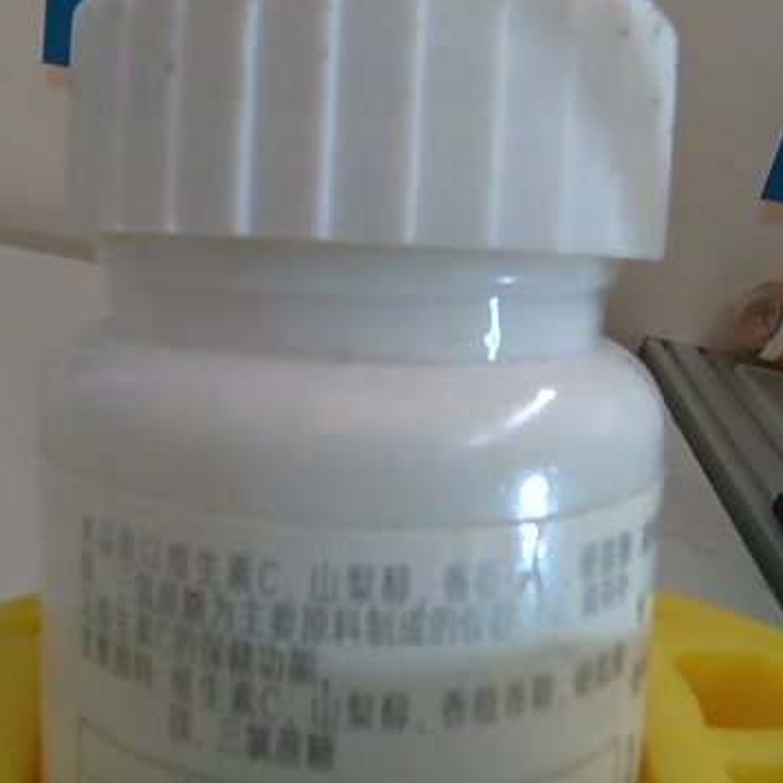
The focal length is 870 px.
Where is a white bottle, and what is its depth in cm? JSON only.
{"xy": [351, 442], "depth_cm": 4.5}
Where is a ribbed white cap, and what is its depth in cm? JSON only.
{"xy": [371, 93], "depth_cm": 4.5}
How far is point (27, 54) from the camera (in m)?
0.640
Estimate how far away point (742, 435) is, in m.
0.555
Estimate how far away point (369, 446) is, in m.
0.045
